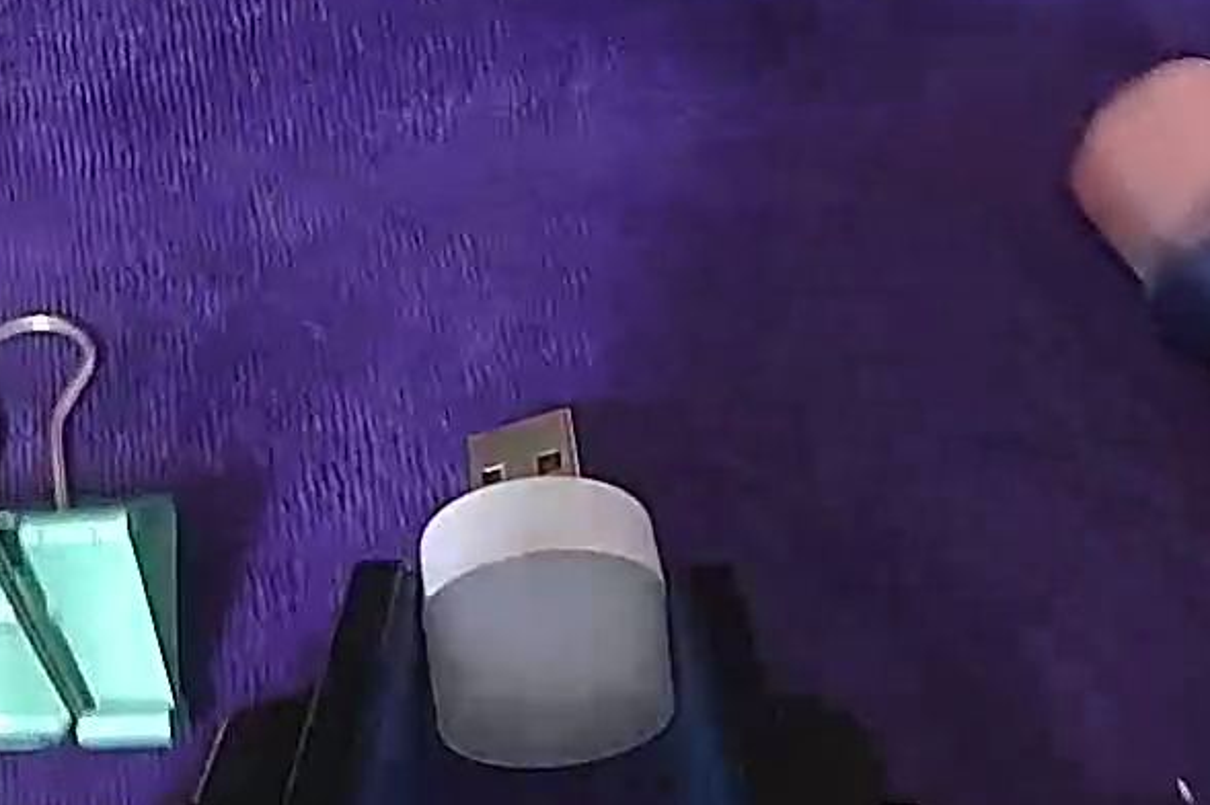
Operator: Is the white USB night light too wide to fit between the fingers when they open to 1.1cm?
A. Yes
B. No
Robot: A.
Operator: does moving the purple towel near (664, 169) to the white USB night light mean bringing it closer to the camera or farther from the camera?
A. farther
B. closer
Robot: B.
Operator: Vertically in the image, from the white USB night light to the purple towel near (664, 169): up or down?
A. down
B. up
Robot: B.
